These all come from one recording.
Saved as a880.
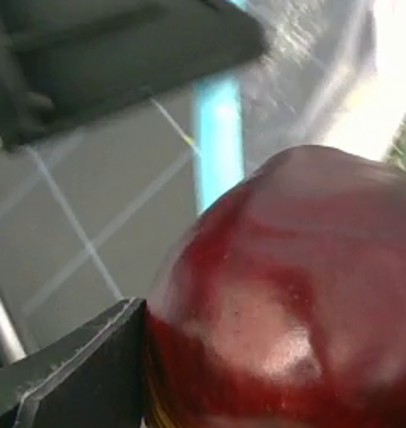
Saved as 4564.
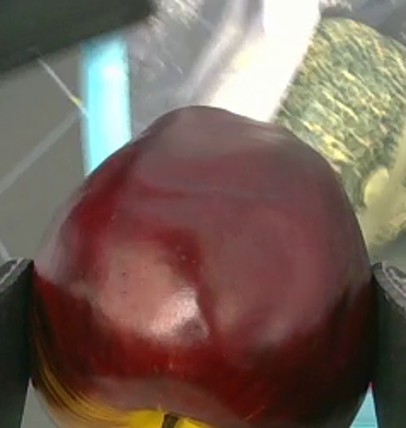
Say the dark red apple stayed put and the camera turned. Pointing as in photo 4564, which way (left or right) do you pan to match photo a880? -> Left
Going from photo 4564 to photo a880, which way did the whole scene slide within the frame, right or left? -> Right
